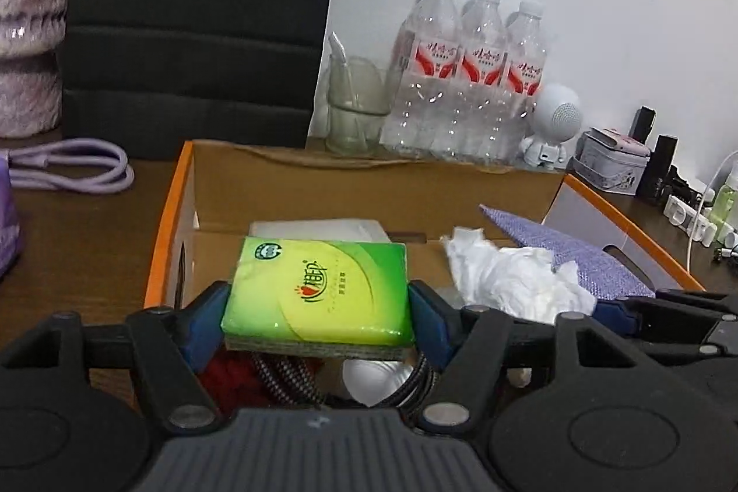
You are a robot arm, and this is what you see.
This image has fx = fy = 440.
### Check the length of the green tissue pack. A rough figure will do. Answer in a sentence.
The estimated length of the green tissue pack is 6 cm.

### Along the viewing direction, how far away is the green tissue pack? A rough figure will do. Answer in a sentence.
Along the camera's viewing axis, the green tissue pack is 14 cm out.

